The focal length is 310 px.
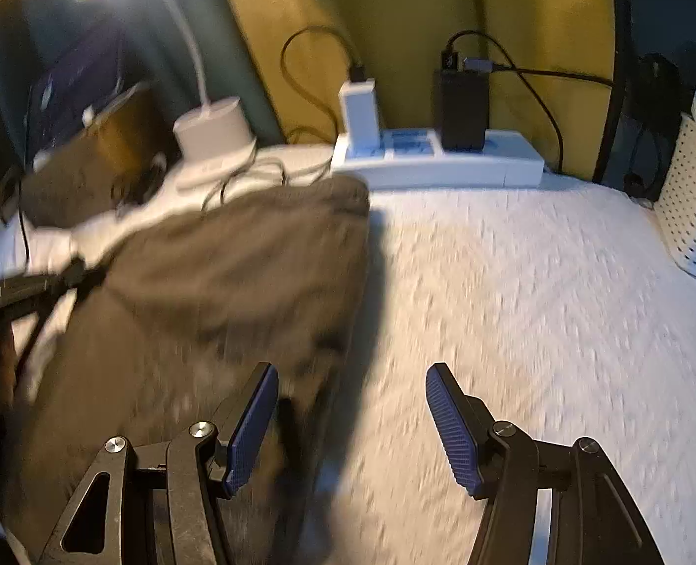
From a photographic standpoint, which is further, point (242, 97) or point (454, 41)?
point (242, 97)

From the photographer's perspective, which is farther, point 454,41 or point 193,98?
point 193,98

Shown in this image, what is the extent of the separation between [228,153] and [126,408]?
305mm

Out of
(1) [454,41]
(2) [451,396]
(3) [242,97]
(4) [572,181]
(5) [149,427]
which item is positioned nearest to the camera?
(2) [451,396]

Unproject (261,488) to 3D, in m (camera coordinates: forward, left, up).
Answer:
(0.099, 0.036, -0.083)

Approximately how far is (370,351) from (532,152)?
22.6 centimetres

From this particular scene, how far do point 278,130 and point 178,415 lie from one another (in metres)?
0.333

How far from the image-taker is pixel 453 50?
0.189m

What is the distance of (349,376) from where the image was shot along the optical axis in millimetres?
150

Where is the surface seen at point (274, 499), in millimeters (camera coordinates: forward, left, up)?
(97, 30, -86)

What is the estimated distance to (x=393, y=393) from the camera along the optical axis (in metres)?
0.140

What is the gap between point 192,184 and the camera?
30.9 cm

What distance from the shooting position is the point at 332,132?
1.021 feet

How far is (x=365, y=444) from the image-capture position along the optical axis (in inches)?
4.97

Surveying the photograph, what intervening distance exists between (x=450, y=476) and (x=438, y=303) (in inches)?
3.75

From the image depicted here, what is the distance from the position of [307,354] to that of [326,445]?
1.77 inches

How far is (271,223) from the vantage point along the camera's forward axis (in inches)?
7.45

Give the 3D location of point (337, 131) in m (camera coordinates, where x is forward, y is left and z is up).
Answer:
(0.307, 0.012, 0.167)

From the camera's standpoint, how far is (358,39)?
203 mm

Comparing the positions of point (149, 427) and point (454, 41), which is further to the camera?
point (454, 41)

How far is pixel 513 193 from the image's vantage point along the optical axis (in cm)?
22.4

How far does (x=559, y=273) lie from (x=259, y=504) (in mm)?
211

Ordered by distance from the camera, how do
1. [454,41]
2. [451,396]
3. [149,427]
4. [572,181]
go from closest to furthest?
1. [451,396]
2. [149,427]
3. [454,41]
4. [572,181]
